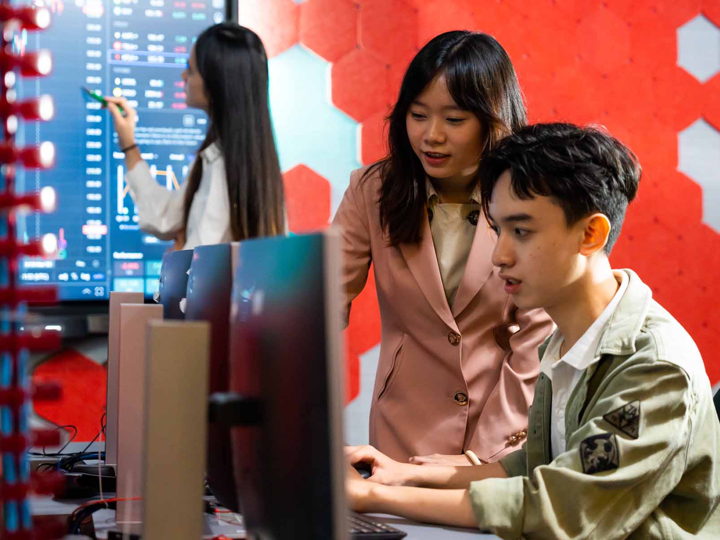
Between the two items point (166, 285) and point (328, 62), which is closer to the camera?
point (166, 285)

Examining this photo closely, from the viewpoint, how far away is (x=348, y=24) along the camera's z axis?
278 centimetres

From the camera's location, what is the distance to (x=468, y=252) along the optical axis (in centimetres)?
169

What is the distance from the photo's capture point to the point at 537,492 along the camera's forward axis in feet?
3.35

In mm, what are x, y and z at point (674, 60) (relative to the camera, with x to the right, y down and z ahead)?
(1155, -769, 3037)

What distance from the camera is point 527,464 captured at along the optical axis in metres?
1.30

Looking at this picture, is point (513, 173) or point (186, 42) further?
point (186, 42)

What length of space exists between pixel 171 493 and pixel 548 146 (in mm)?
799

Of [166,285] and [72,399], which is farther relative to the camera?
[72,399]

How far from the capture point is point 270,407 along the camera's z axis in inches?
26.9

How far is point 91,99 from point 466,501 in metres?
1.93

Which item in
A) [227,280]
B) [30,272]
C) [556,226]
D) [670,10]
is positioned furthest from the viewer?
[670,10]

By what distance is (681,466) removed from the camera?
1.05 m

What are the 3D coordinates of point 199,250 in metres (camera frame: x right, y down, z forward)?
(-0.18, -0.02, 0.95)

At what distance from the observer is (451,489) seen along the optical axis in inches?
50.7

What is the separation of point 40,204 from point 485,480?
712 millimetres

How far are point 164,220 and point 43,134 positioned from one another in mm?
645

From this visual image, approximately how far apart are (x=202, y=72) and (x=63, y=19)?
0.90 m

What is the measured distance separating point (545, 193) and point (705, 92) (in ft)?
7.13

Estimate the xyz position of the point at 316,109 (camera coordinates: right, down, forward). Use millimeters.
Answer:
(-144, -535, 2792)

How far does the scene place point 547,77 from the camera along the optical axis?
2940mm

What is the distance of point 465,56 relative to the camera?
1550mm

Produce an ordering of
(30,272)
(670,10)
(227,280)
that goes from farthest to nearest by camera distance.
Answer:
(670,10), (30,272), (227,280)
